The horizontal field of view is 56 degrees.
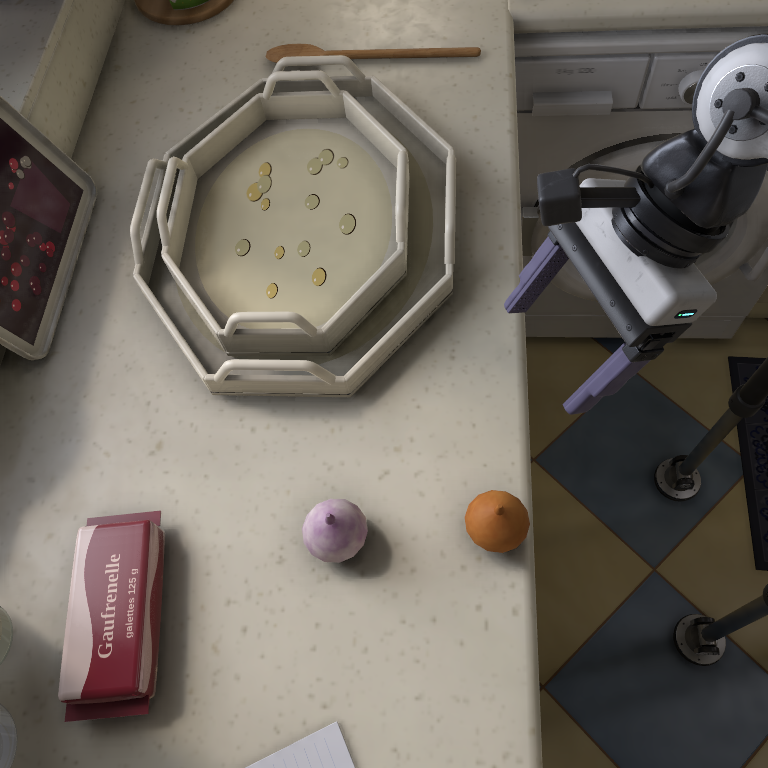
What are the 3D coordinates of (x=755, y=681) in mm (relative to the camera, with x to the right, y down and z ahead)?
(721, 577, 1413)

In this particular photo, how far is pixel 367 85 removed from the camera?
955 mm

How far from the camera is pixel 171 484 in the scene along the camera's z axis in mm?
740

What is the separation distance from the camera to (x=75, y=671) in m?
0.618

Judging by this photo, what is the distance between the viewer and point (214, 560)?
700 millimetres

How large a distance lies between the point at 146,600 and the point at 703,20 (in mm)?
1041

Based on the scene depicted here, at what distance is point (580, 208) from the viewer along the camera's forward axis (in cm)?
42.7

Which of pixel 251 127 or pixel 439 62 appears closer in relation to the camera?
pixel 251 127

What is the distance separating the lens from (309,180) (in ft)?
2.960

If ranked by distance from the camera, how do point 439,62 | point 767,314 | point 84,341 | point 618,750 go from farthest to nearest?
1. point 767,314
2. point 618,750
3. point 439,62
4. point 84,341

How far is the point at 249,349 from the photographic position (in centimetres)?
78.4

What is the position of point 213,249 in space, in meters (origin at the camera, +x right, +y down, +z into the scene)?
(-0.202, -0.159, 0.863)

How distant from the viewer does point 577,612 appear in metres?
1.497

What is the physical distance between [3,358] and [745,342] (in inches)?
63.08

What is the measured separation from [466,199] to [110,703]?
2.147ft

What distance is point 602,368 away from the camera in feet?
1.677

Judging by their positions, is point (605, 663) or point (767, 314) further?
point (767, 314)

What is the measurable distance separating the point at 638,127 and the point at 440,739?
99.4 centimetres

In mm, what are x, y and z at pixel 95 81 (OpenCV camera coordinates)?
(-407, -426, 1027)

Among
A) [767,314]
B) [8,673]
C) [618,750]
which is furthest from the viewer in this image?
[767,314]

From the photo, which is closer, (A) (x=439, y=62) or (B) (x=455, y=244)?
(B) (x=455, y=244)

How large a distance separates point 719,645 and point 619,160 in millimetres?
948

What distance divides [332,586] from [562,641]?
952 mm
